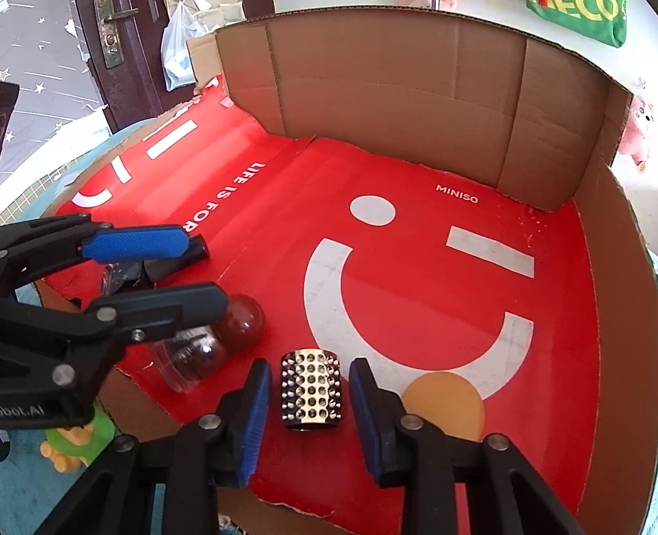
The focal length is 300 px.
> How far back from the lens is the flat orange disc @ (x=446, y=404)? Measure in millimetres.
I'd say 100 millimetres.
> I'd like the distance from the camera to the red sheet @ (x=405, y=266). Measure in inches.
Roughly 6.7 inches.
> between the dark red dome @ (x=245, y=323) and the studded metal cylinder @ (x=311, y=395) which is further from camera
The dark red dome is further.
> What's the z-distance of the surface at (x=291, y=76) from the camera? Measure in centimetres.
Roughly 23.1 centimetres.
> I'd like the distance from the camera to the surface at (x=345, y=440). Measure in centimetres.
That's 10.8 centimetres.
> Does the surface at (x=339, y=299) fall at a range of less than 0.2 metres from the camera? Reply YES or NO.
YES
